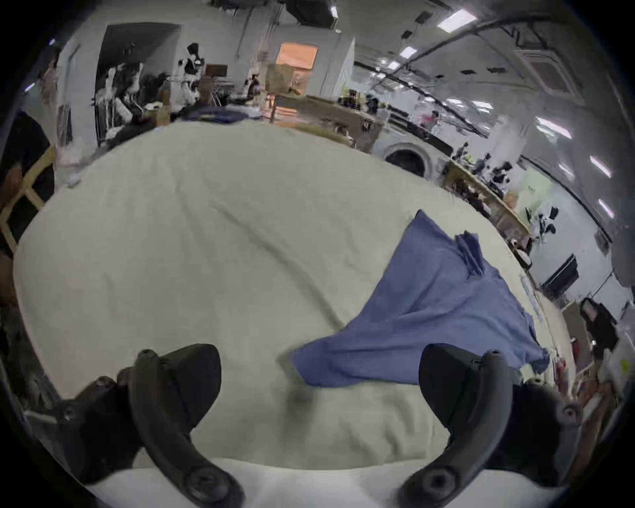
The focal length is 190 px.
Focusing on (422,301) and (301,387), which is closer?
(301,387)

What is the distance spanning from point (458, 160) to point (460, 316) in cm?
691.8

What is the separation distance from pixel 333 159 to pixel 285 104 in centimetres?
104.1

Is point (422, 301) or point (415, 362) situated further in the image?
point (422, 301)

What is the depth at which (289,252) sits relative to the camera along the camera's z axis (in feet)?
0.800

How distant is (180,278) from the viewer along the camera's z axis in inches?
6.73

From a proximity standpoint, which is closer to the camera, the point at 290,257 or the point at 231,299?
the point at 231,299

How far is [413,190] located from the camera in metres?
0.630

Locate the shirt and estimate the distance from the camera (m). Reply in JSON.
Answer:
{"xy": [430, 320], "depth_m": 0.221}

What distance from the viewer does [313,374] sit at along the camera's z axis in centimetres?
15.0

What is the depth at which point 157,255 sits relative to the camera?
0.578 feet

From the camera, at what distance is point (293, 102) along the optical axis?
1081 millimetres

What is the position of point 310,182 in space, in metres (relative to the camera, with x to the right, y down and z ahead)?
(-0.017, -0.160, 0.398)

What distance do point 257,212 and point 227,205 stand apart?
2.04 inches

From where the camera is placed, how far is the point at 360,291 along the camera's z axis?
0.774 ft

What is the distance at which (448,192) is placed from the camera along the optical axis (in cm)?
89.1

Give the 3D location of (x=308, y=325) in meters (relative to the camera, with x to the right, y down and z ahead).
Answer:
(-0.010, 0.073, 0.185)

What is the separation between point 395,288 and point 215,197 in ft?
1.035
